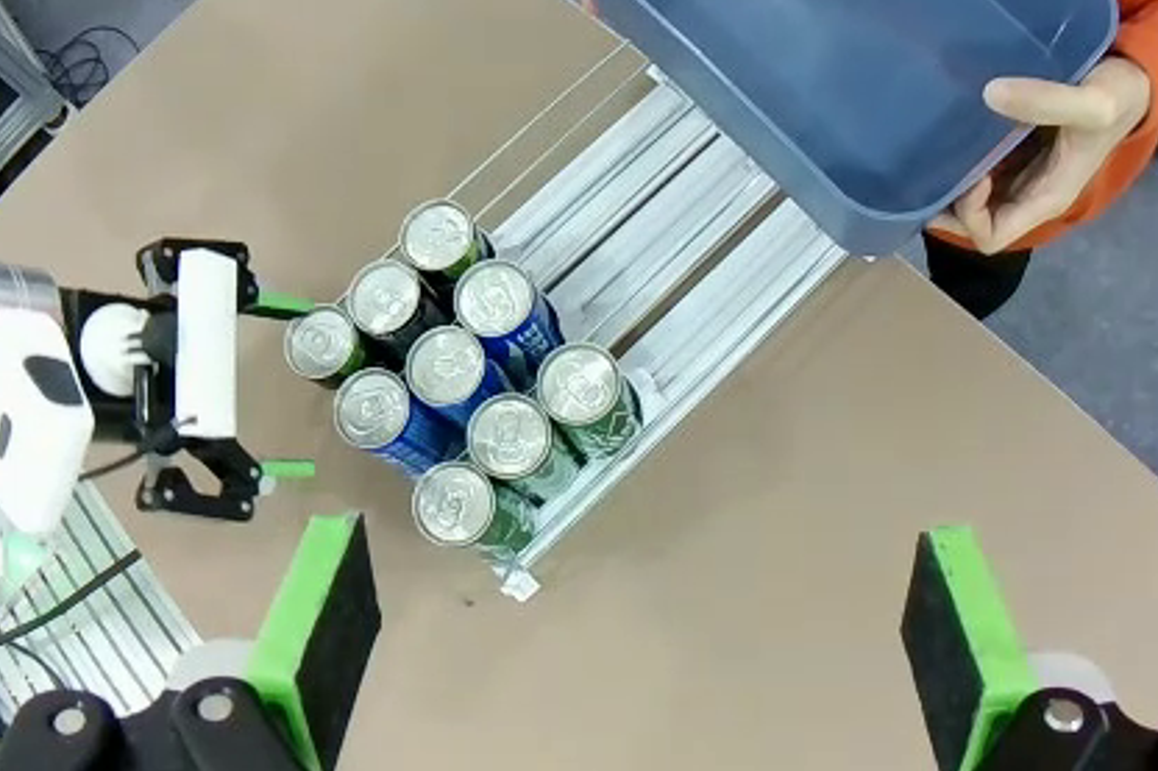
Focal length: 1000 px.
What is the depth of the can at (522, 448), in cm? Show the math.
Real span ≈ 4.9 cm
Opposite edges: (487, 473), (553, 426)
Span in pixels = √((553 - 487)² + (473 - 426)²) = 81 px
Distance = focal length × real span / span in pixels = 1000 × 4.9 / 81 = 60.5 cm
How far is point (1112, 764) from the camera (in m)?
0.088
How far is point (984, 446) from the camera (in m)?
0.690
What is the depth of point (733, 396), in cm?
72.7
